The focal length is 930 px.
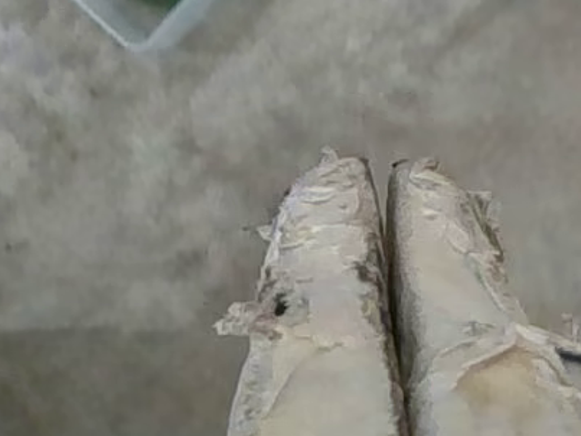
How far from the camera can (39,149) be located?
2.006 feet

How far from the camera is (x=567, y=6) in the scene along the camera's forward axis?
0.588 metres

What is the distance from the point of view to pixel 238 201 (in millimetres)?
602

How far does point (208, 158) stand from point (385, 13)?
0.481ft

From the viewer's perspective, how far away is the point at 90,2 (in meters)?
0.608

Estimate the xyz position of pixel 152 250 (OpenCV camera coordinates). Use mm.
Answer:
(-91, 22, 605)

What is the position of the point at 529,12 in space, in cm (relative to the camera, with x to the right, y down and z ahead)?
(15.1, -13.0, 59.0)

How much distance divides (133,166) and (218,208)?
0.204 feet

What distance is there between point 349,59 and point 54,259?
0.232 meters

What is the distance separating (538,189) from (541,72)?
7.4 centimetres

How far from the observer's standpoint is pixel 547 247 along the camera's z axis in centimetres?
58.7

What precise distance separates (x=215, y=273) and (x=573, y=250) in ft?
0.752

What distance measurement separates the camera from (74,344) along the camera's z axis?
1.997 feet

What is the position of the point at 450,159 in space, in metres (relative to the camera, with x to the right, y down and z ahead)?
(0.101, -0.036, 0.591)

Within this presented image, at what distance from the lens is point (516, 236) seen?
58.8 centimetres

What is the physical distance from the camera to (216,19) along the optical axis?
1.982 feet

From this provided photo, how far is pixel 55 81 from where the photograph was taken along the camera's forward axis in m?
0.611
